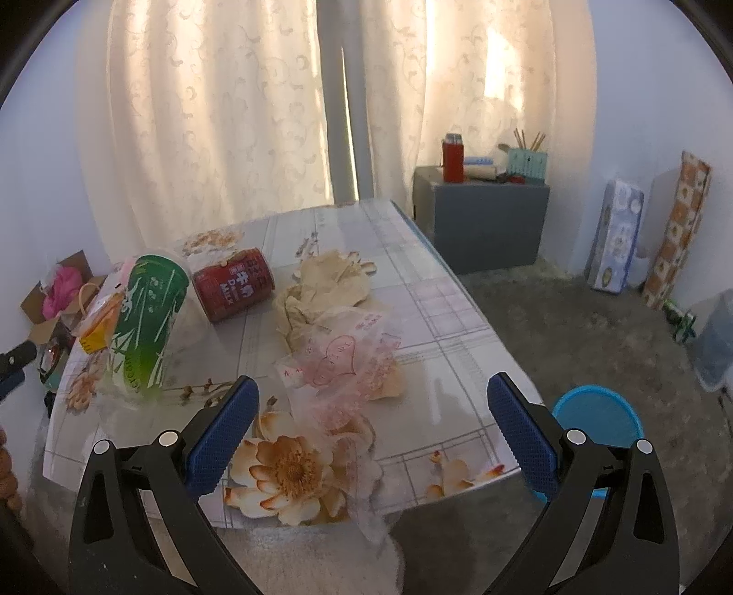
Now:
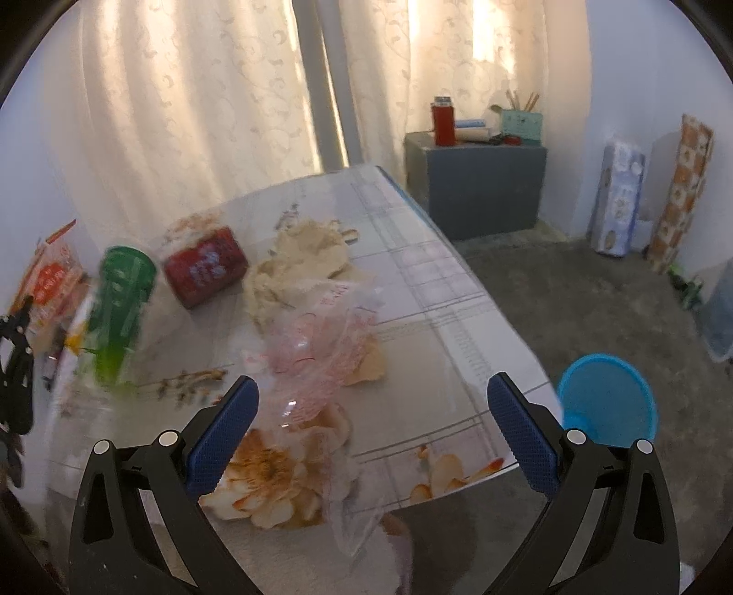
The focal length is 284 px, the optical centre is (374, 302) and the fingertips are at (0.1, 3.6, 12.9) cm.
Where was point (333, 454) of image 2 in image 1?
[359, 458]
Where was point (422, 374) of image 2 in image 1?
[436, 393]
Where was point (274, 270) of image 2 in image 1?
[302, 294]
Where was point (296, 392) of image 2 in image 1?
[325, 404]
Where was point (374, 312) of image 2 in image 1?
[398, 338]
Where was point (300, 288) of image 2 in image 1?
[333, 313]
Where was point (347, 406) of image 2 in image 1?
[371, 418]
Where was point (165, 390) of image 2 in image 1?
[190, 396]
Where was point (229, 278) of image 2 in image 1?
[255, 297]
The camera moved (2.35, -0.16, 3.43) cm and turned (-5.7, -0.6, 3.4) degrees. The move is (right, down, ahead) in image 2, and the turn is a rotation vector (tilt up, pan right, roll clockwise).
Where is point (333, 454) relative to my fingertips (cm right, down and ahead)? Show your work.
Same point in image 1: (359, 458)
Lens distortion: too large to triangulate
Depth by eye ≈ 16.6 cm
Right of the camera ≈ -2.7 cm
Down from the camera ≈ 10.0 cm
From the fingertips = (right, down, depth) − fingertips = (-2.7, 10.0, 16.6) − (0.1, 3.6, 12.9) = (-2.8, 6.4, 3.7) cm
If I closed now, would that point be between the fingertips? no
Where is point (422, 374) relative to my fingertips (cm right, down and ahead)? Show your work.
Same point in image 1: (436, 393)
Lens distortion: too large to triangulate
Depth by eye ≈ 19.9 cm
Right of the camera ≈ 3.4 cm
Down from the camera ≈ 5.2 cm
From the fingertips = (right, down, depth) − fingertips = (3.4, 5.2, 19.9) − (0.1, 3.6, 12.9) = (3.3, 1.6, 7.0) cm
If I closed now, would that point be between the fingertips? no
